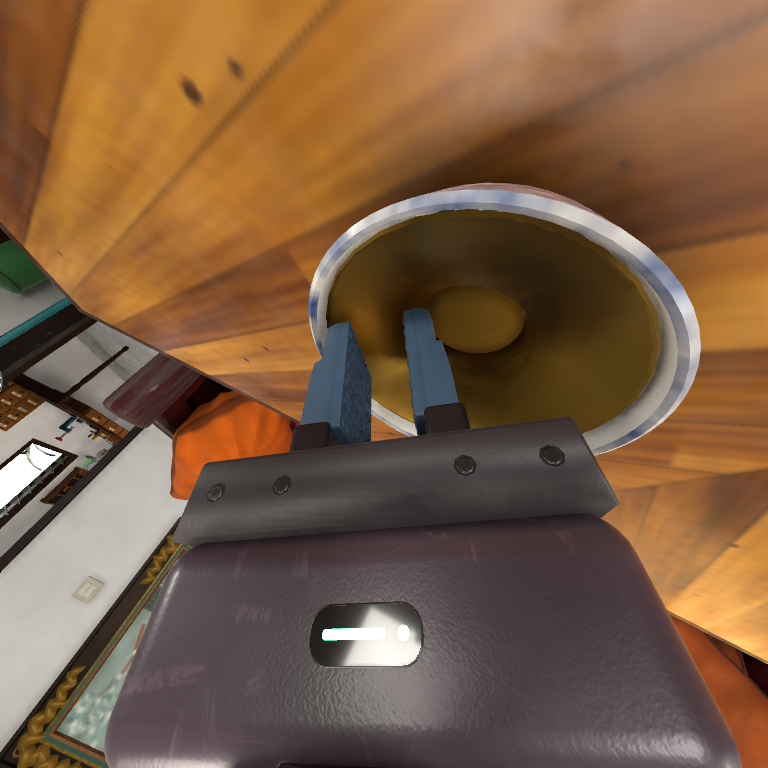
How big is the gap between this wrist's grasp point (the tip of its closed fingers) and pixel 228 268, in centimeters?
14.7

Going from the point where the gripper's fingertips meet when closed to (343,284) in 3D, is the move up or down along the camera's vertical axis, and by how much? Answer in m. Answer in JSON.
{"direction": "up", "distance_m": 0.020}

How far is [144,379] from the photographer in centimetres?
57.6

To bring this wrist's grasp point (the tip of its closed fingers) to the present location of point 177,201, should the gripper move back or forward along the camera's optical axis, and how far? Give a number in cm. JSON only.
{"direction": "forward", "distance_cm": 4.0}

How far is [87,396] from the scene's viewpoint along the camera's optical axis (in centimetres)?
359.5

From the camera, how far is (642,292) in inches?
2.70

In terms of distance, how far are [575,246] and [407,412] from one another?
4.42 inches

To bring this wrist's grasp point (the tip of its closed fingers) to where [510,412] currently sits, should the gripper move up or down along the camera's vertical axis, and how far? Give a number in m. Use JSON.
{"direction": "down", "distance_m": 0.031}

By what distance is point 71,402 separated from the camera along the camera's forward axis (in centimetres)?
295.3

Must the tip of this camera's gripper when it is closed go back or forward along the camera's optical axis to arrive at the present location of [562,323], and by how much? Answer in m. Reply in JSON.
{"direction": "back", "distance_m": 0.033}

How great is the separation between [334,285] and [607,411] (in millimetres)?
112

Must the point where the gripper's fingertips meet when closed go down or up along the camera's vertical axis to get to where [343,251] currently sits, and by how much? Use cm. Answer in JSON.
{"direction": "up", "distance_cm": 2.4}

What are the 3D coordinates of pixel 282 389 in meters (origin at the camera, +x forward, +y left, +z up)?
(0.331, 0.120, -0.007)

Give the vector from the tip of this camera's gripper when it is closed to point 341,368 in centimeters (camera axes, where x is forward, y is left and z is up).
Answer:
(-3.0, 1.6, -1.1)

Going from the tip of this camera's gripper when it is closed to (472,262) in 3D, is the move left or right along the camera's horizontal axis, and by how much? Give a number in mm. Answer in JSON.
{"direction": "right", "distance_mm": 28}

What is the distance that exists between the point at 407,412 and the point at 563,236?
113 mm

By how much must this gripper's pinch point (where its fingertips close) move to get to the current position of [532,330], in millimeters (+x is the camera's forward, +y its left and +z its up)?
(-19, -58, 5)

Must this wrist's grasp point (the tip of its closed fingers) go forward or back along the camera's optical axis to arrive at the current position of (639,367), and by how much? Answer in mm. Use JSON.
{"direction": "back", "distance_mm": 44}

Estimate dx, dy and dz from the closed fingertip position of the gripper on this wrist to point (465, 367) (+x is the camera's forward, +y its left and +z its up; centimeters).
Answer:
(1.6, -4.2, -0.8)

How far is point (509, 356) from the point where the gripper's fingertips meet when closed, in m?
0.059
